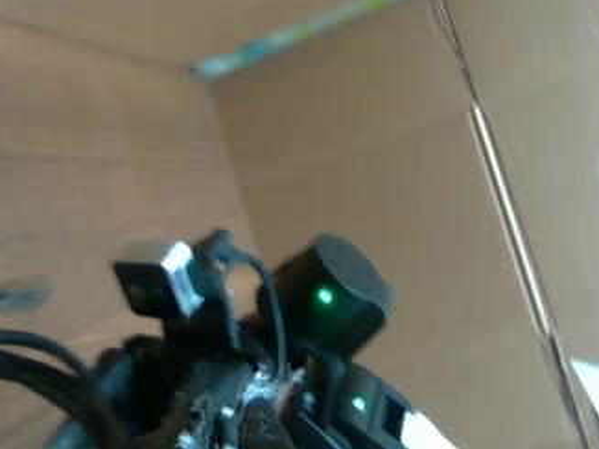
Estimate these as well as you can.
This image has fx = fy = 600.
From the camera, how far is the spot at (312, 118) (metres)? 1.109 m
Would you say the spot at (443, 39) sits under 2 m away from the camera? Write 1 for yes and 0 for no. 1
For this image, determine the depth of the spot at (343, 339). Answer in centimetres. 39.9 cm
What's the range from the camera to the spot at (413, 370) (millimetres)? 1074 mm
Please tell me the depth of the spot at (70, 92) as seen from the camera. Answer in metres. 0.745 m
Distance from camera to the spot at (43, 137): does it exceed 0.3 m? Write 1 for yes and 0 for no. 1
